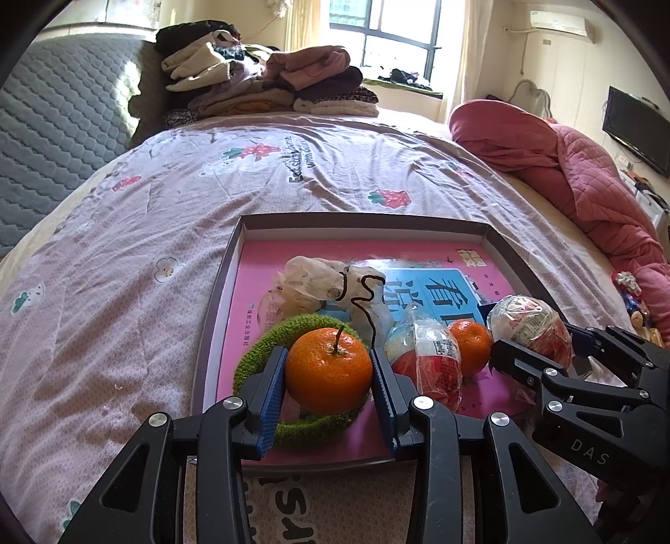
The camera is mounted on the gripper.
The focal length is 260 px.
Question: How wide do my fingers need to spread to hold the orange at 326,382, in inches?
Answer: 1.4 inches

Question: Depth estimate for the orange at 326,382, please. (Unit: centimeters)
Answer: 9.3 centimeters

